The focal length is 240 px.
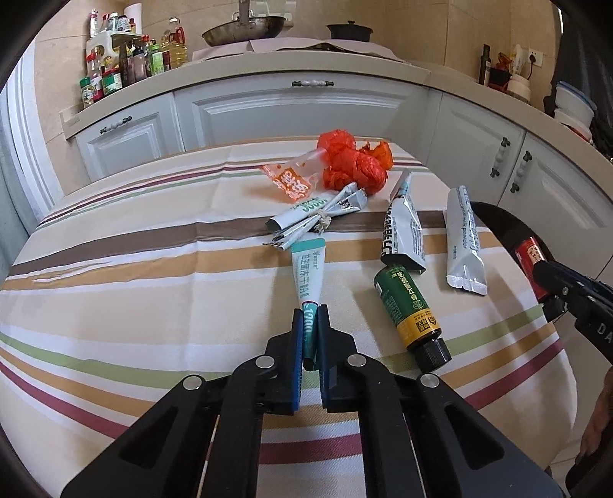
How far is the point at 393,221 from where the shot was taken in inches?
6.79

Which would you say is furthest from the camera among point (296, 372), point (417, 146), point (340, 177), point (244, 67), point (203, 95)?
point (417, 146)

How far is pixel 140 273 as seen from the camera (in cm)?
15.9

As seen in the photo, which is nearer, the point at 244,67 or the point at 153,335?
the point at 153,335

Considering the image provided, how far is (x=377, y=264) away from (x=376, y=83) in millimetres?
672

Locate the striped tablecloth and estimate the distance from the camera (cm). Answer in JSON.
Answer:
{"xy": [115, 268], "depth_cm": 16.1}

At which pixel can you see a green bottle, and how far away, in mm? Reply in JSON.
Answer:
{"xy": [406, 307], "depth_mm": 123}

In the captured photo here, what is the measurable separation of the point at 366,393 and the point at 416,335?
0.065 metres

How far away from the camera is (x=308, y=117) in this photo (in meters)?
0.610

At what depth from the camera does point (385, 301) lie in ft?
0.453

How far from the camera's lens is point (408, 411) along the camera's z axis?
0.062 metres

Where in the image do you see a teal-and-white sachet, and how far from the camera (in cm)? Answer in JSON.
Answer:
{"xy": [307, 268], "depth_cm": 14.6}

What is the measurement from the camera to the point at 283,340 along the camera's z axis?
93mm

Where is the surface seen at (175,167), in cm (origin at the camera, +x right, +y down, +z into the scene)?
(-20.9, -14.0, 30.4)

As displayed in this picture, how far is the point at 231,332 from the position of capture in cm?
13.1

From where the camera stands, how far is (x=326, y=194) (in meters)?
0.227

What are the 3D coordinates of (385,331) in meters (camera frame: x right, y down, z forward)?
(0.046, 0.045, 0.133)

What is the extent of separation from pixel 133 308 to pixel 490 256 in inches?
12.24

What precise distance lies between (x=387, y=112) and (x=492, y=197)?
422mm

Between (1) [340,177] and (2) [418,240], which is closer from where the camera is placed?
(2) [418,240]
